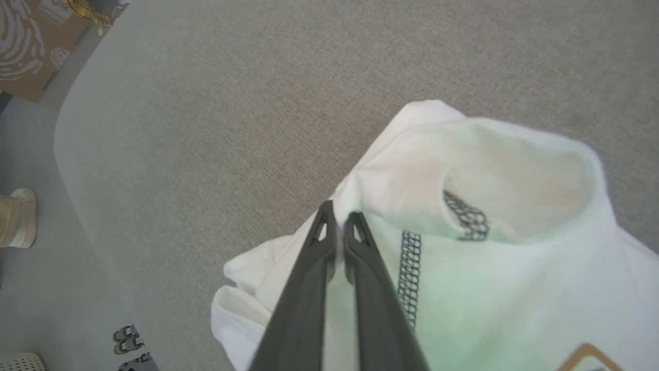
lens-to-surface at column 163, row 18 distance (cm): 27.5
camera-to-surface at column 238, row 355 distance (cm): 14.9
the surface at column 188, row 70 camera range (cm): 23.4
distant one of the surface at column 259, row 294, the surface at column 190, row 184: surface at column 190, row 184
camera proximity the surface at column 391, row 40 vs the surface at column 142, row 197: surface at column 391, row 40
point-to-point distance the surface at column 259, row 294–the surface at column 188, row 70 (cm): 21.1
